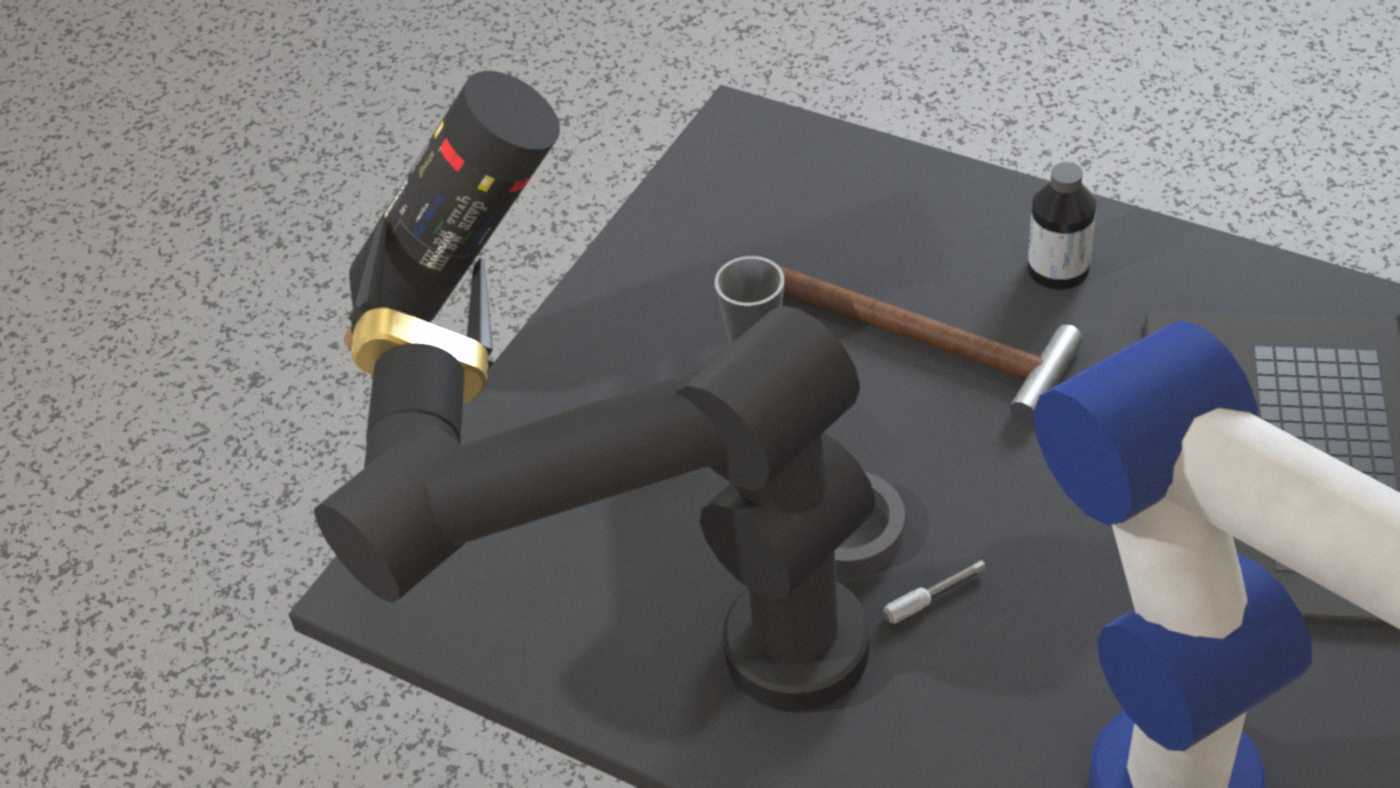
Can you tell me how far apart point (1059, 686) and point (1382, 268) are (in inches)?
59.51

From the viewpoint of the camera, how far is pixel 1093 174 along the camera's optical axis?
303.2 cm

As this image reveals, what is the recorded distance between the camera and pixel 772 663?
158.5 cm

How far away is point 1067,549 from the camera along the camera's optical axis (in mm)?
1683

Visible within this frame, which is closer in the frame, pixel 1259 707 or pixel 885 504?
pixel 1259 707

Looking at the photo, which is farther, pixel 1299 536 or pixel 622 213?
pixel 622 213

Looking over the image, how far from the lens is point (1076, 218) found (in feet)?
6.00

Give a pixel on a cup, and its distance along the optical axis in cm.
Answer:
(748, 292), 185.0 cm

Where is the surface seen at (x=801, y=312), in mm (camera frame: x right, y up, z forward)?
(74, 60, 1393)

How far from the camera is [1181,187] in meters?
3.00

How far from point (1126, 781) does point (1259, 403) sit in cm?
44.3

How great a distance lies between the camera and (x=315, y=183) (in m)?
3.16

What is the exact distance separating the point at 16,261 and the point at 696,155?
150.3 centimetres

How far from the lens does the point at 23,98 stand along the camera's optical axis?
337.6cm

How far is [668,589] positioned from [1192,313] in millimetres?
585

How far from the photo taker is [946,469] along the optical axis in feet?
5.75

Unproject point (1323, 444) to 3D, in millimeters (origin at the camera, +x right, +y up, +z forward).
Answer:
(564, -46, 1723)

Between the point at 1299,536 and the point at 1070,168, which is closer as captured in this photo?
the point at 1299,536
